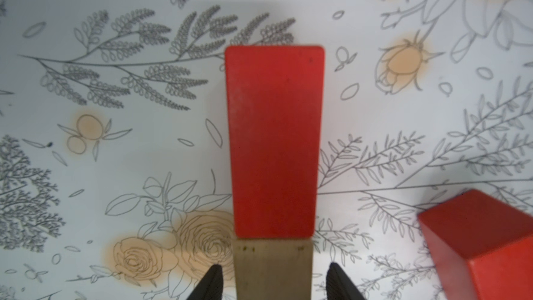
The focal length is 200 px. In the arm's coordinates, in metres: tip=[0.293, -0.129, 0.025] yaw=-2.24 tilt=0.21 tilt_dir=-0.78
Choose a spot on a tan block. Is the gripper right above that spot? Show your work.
Tan block: at (273, 288)
Where the gripper would land: (272, 273)
Error right in the image ≈ 0.000 m
Error up in the image ≈ 0.009 m (measured parallel to the ground, though from here the point appears below the landing spot)
Image right, in the arm's axes = (cos(yaw), sin(yaw)) = (cos(-2.24), sin(-2.24)) = (-0.620, -0.784)
Image up, in the arm's axes = (-sin(yaw), cos(yaw)) = (0.784, -0.620)
Move = error right × image right + error up × image up = 0.000 × (-0.620, -0.784) + 0.009 × (0.784, -0.620) = (0.007, -0.006) m
Goal = tip + move = (0.293, -0.129) + (0.007, -0.006) = (0.300, -0.135) m
Length of the move = √(0.007² + (-0.006)²) = 0.009 m
Lined up (within 0.02 m)? 0.009 < 0.02, so yes
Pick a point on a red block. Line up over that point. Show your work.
Red block: at (275, 141)
Where the gripper would land: (272, 273)
Error right in the image ≈ 0.001 m
Error up in the image ≈ 0.061 m
Image right, in the arm's axes = (cos(yaw), sin(yaw)) = (cos(-2.24), sin(-2.24)) = (-0.620, -0.784)
Image up, in the arm's axes = (-sin(yaw), cos(yaw)) = (0.784, -0.620)
Move = error right × image right + error up × image up = 0.001 × (-0.620, -0.784) + 0.061 × (0.784, -0.620) = (0.047, -0.039) m
Goal = tip + move = (0.293, -0.129) + (0.047, -0.039) = (0.340, -0.168) m
Length of the move = √(0.047² + (-0.039)²) = 0.061 m
Already lined up (within 0.02 m)? 0.061 ≥ 0.02, so no
